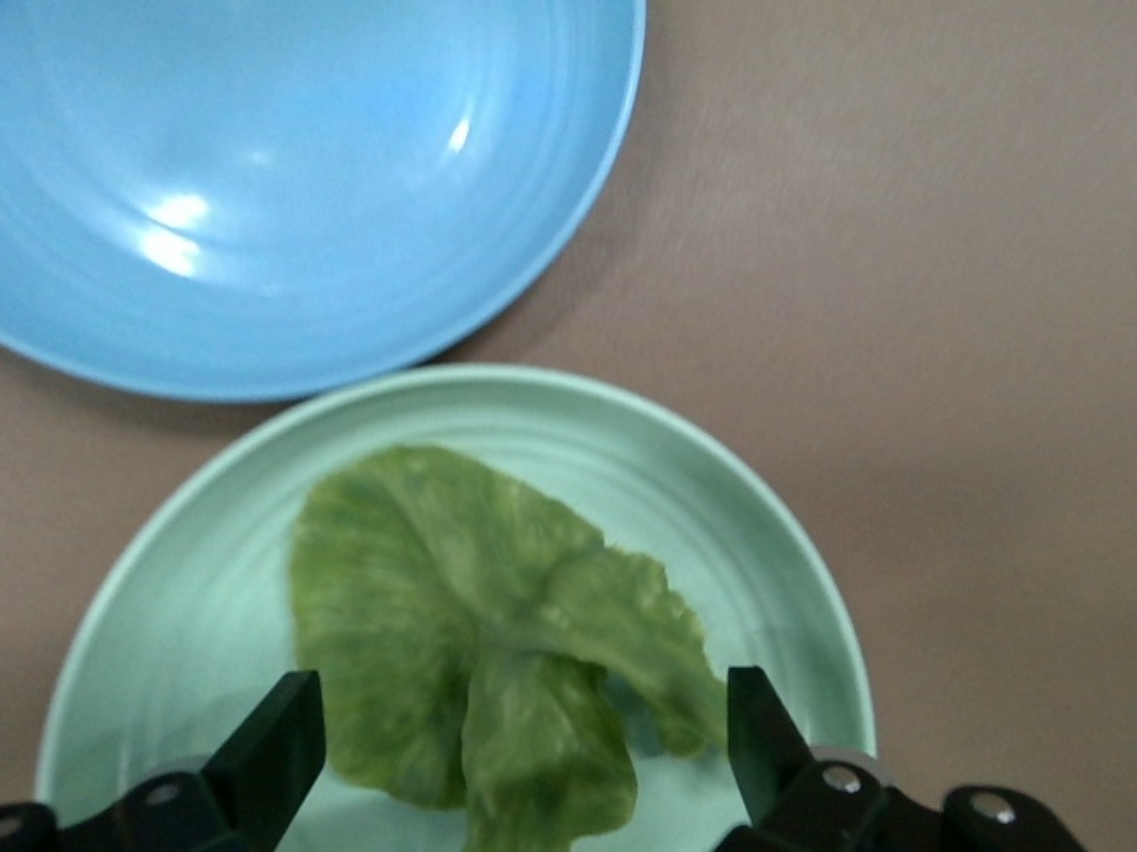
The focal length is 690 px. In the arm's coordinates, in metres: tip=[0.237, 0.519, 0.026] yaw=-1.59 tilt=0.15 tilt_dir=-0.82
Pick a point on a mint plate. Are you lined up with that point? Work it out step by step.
Mint plate: pixel (196, 586)
Spot straight below the gripper: (527, 678)
Offset right in the image ~ -0.081 m
Offset up in the image ~ 0.020 m
Image right, in the arm's axes = (cos(yaw), sin(yaw)) = (cos(-1.59), sin(-1.59)) = (-0.019, -1.000)
Image up, in the arm's axes = (-sin(yaw), cos(yaw)) = (1.000, -0.019)
Move = offset right * image right + offset up * image up = -0.081 * (-0.019, -1.000) + 0.020 * (1.000, -0.019) = (0.022, 0.081) m
New position = tip + move = (0.237, 0.519) + (0.022, 0.081) = (0.259, 0.600) m
Length of the move = sqrt(0.022**2 + 0.081**2) = 0.084 m
Lined up (within 0.02 m)? 0.084 >= 0.02, so no
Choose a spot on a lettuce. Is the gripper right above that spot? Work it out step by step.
Lettuce: pixel (480, 622)
Spot straight below the gripper: (527, 678)
Offset right in the image ~ -0.011 m
Offset up in the image ~ 0.012 m
Image right, in the arm's axes = (cos(yaw), sin(yaw)) = (cos(-1.59), sin(-1.59)) = (-0.019, -1.000)
Image up, in the arm's axes = (-sin(yaw), cos(yaw)) = (1.000, -0.019)
Move = offset right * image right + offset up * image up = -0.011 * (-0.019, -1.000) + 0.012 * (1.000, -0.019) = (0.012, 0.011) m
New position = tip + move = (0.237, 0.519) + (0.012, 0.011) = (0.249, 0.530) m
Length of the move = sqrt(0.012**2 + 0.011**2) = 0.016 m
Lined up (within 0.02 m)? 0.016 < 0.02, so yes
